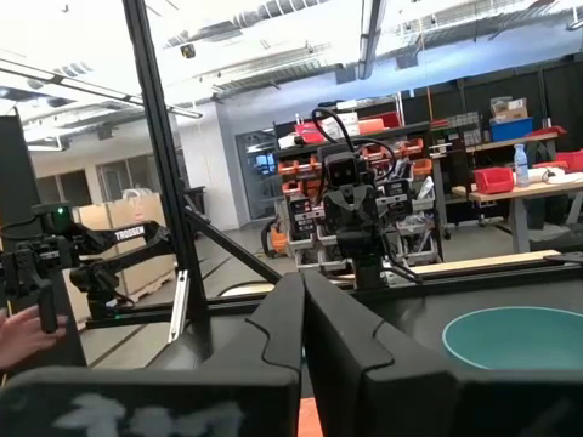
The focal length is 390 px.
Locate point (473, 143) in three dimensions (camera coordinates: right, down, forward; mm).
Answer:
(1593, -660, 3595)

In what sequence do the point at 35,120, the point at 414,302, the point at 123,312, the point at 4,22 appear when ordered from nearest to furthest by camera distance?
the point at 414,302, the point at 123,312, the point at 4,22, the point at 35,120

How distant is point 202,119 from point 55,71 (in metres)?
1.861

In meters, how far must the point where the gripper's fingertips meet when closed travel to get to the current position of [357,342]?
0.044

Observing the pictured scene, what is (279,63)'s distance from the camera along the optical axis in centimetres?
488.9

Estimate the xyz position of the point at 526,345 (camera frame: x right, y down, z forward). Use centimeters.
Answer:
(26.2, 14.2, 45.8)

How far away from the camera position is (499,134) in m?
3.638

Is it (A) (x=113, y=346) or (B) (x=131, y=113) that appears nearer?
(A) (x=113, y=346)

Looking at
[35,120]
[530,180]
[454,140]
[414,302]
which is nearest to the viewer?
[414,302]

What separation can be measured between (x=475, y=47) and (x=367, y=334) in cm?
541.2

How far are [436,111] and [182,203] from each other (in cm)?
402.4

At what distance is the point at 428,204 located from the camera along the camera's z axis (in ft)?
7.225

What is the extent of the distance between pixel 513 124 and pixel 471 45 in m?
1.565

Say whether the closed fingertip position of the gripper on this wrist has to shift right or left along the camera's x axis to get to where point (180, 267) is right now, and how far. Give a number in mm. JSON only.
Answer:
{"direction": "left", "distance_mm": 234}

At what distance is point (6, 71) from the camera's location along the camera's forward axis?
3.437m

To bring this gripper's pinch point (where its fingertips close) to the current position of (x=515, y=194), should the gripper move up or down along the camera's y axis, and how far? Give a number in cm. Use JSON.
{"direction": "up", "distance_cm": 13.9}

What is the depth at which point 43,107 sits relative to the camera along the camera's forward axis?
14.543 feet

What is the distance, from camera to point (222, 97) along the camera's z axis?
17.170 ft

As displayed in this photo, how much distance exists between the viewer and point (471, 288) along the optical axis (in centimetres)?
72.9

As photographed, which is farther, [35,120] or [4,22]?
[35,120]

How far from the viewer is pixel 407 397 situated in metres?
0.046

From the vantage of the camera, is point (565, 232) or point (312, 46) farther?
point (312, 46)

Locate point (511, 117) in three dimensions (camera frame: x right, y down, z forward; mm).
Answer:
(2004, -927, 3742)

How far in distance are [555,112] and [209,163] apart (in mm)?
3878

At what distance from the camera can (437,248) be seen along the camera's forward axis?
7.673ft

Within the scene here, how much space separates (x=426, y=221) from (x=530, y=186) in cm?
55.5

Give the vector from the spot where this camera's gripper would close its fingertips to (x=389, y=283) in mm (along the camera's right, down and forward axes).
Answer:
(185, 107, 668)
